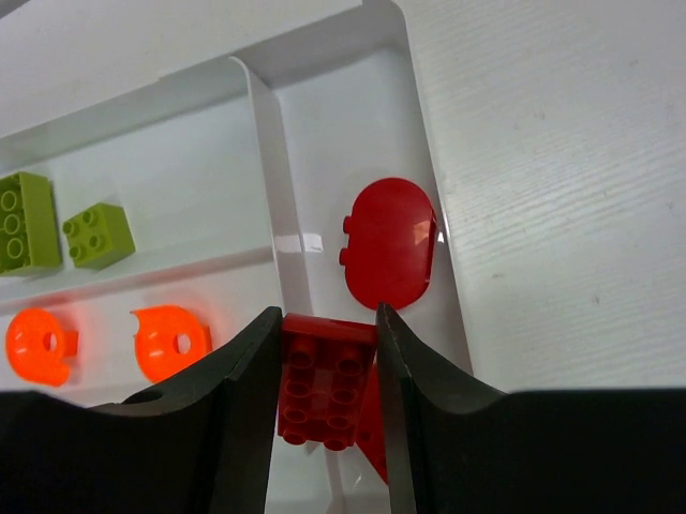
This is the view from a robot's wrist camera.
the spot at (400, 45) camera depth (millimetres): 222
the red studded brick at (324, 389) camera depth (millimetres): 144
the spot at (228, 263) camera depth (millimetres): 252
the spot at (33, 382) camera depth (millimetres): 291
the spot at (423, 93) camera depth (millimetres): 221
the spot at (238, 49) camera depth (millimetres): 213
